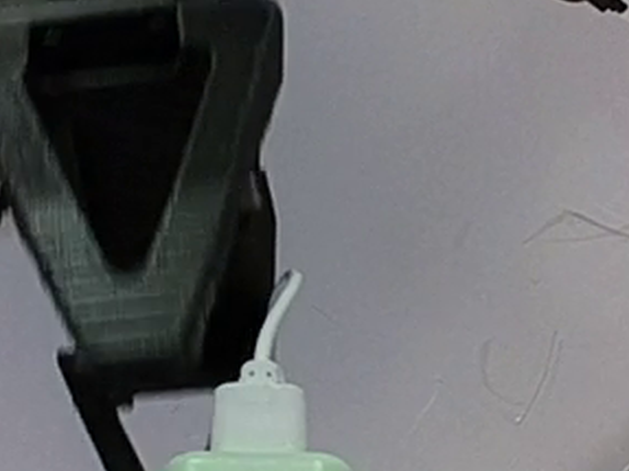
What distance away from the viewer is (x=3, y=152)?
122mm

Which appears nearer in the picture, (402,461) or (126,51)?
(126,51)

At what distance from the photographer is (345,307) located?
678 millimetres

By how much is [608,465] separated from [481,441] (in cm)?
13.5

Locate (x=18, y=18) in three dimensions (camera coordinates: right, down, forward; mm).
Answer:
(-57, -42, 133)

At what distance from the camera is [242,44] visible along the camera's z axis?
0.137 meters

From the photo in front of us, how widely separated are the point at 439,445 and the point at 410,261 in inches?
7.29

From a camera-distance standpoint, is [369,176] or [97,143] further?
[369,176]

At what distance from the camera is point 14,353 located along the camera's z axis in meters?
0.718

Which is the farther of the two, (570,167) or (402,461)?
(402,461)

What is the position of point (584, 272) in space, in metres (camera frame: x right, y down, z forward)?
(0.245, 0.035, 0.651)

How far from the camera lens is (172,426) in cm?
71.8

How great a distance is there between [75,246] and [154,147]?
0.029m

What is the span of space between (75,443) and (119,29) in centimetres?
68.4

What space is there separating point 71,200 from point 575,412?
652mm

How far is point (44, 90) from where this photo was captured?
0.436 ft

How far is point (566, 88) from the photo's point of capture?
0.620 metres

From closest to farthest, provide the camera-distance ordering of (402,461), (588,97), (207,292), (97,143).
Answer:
(207,292) → (97,143) → (588,97) → (402,461)

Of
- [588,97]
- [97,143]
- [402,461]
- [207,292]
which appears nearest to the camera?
[207,292]

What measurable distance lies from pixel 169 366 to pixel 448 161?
55.8cm

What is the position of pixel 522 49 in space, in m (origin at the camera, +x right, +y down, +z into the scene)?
(0.181, -0.159, 0.617)

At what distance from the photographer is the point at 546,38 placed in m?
0.613

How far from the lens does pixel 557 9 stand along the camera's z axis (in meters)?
0.607
